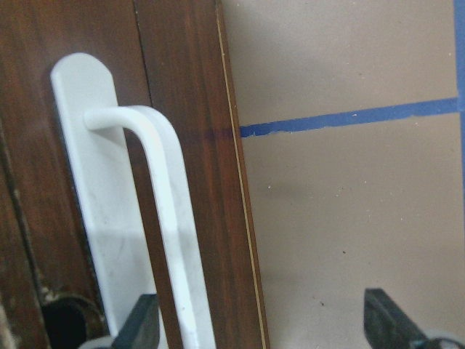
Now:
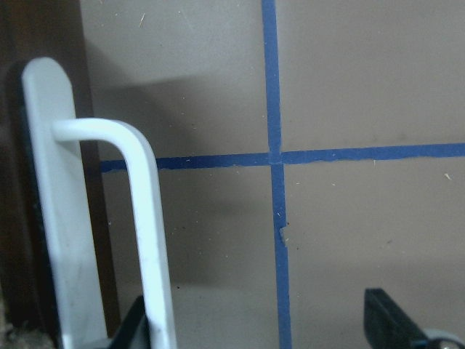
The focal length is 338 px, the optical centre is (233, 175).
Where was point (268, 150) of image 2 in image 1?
[457, 95]
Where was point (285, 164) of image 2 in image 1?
out of view
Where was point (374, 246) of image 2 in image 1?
out of view
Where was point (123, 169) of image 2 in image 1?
[282, 131]
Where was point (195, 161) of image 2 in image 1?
[363, 115]
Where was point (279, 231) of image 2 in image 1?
out of view
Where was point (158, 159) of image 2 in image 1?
[319, 117]
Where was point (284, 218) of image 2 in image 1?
out of view
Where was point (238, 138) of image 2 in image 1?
[417, 84]
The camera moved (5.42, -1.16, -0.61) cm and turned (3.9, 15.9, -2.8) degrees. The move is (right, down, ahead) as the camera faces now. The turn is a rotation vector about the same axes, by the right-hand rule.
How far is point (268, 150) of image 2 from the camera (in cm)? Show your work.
Match in image 1: (457, 95)
Lens distortion: small
Without the rotation = (457, 95) rotated by (-3.9, -15.9, 2.8) degrees = (341, 135)
Disparity in x = 341 − 268 = 73 px
Pixels from centre = 341 − 233 = 108 px
Depth = (focal length × move right − pixels from centre × move ahead) / disparity = (338 × 5.42 − 108 × (-0.61)) / 73 = (1831.96 − (-65.88)) / 73 = 1897.84 / 73 = 26.0 cm
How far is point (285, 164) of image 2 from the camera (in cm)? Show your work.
Match in image 1: out of view, so can't triangulate
Depth ≈ 25.7 cm
